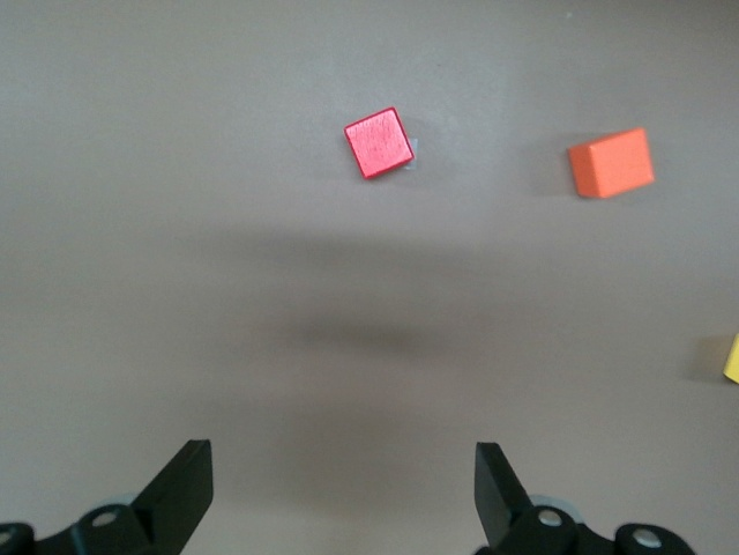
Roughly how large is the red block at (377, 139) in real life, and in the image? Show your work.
Real size: about 4.9 cm
Endpoints: (368, 117), (390, 169)
Apparent size = sqrt((390 - 368)^2 + (169 - 117)^2) = 56 px
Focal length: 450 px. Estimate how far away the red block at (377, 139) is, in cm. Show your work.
Depth = focal length * real size / apparent size = 450 * 4.9 / 56 = 39.4 cm
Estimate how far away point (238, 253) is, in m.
0.469
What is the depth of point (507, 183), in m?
0.449
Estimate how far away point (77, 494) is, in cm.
54.2
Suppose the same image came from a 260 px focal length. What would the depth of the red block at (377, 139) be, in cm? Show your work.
Depth = focal length * real size / apparent size = 260 * 4.9 / 56 = 22.8 cm
